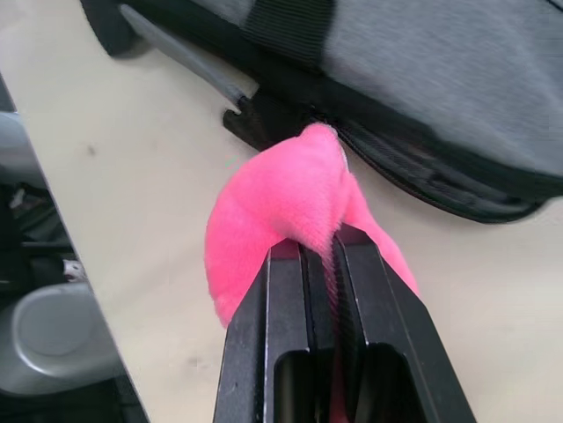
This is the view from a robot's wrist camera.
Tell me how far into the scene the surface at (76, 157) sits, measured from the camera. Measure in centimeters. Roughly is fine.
21
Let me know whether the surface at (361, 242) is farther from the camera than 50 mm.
Yes.
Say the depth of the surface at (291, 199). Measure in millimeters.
86
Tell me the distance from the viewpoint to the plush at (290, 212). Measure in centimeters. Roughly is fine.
8
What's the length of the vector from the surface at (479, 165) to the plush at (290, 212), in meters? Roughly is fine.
0.09
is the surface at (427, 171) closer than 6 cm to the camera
No.
